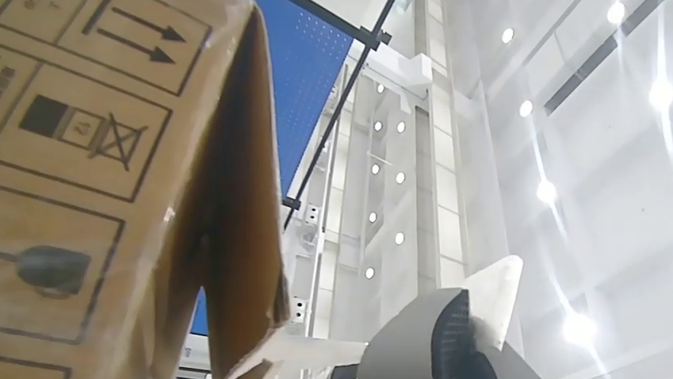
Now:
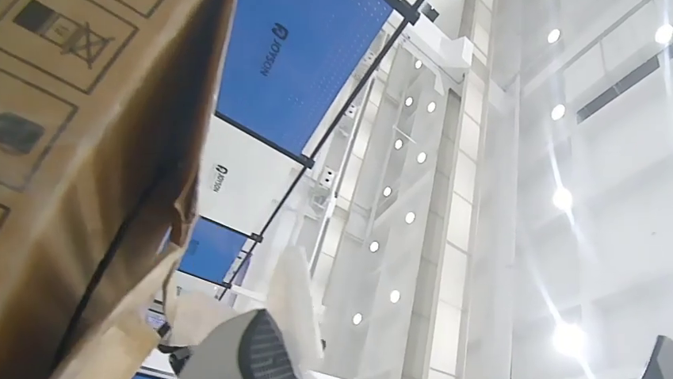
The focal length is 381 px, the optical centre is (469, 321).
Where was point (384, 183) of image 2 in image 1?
[368, 209]
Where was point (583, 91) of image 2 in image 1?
[546, 84]
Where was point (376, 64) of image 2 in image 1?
[345, 97]
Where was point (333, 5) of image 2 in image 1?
[292, 47]
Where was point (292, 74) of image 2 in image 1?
hidden
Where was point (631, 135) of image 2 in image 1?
[602, 117]
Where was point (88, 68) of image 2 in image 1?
[125, 170]
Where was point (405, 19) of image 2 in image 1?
[366, 46]
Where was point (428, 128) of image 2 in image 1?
[401, 148]
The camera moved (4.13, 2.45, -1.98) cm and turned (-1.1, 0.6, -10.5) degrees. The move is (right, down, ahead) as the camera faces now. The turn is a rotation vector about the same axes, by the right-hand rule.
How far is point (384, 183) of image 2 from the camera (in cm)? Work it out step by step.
Match in image 1: (368, 209)
Lens distortion: small
With the camera's turn undone = (368, 209) rotated by (1.1, -0.6, 10.5) degrees = (386, 184)
Disparity in x = 386 - 384 = 2 px, too small to triangulate
Depth by eye: about 757.3 cm
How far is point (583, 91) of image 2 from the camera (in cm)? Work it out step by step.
Match in image 1: (546, 84)
Lens distortion: small
With the camera's turn undone = (546, 84) rotated by (1.1, -0.6, 10.5) degrees = (586, 92)
Disparity in x = 586 - 583 = 3 px, too small to triangulate
Depth by eye: about 576.8 cm
